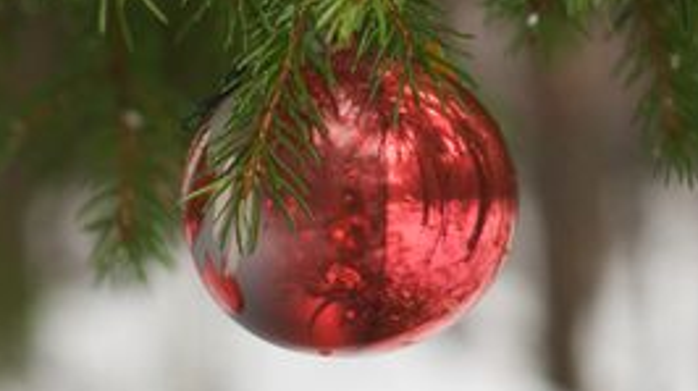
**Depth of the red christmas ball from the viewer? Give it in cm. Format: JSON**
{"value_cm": 42.5}

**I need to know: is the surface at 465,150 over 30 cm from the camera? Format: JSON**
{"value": true}

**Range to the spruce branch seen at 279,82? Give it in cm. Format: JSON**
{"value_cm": 40.9}

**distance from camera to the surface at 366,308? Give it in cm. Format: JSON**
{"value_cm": 43.3}

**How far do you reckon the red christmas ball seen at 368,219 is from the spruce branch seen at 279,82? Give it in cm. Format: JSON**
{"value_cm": 3.4}

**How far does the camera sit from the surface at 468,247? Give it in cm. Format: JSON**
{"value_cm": 44.0}

